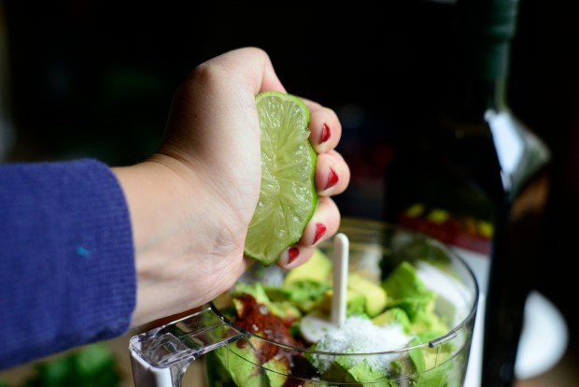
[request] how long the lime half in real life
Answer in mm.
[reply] 59 mm
